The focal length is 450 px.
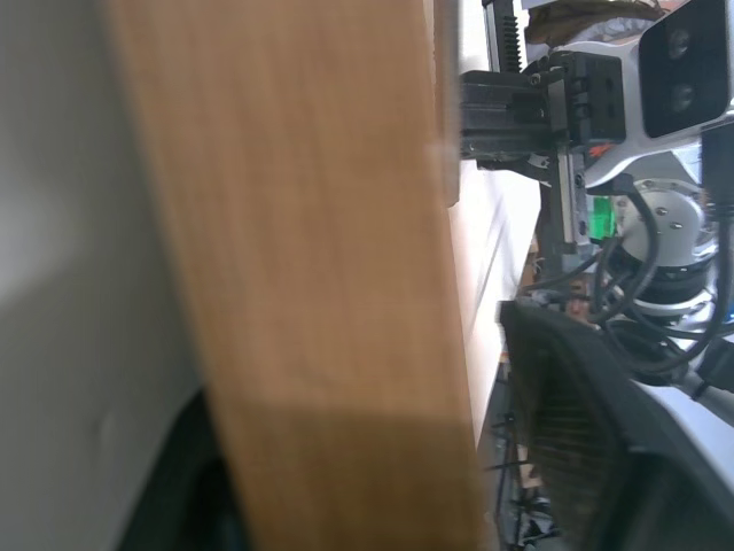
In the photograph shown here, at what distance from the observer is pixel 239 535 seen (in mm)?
63

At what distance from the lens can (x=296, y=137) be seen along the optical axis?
0.175ft

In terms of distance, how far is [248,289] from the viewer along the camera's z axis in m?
0.058

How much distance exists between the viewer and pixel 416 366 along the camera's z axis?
5.6cm

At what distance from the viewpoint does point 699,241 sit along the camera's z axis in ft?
0.924

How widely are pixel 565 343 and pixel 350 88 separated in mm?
52

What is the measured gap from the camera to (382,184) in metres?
0.053

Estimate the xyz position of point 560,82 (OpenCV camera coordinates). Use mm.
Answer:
(89, -90, 207)

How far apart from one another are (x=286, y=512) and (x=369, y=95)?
0.055 meters

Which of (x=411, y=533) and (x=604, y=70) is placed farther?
(x=604, y=70)

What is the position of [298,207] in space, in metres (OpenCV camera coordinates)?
(-0.008, -0.008, 0.055)

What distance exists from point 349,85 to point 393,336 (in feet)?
0.098

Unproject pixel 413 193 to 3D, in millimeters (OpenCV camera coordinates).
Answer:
(5, -10, 53)

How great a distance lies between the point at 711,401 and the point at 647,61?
0.875 ft

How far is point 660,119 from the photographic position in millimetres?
190

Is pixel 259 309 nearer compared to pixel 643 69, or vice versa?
pixel 259 309

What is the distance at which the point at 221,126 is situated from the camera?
55 mm

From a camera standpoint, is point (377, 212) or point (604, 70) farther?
point (604, 70)

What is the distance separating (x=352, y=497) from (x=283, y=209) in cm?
3.9

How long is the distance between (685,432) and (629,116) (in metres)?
0.182

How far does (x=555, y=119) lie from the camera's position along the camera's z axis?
209mm
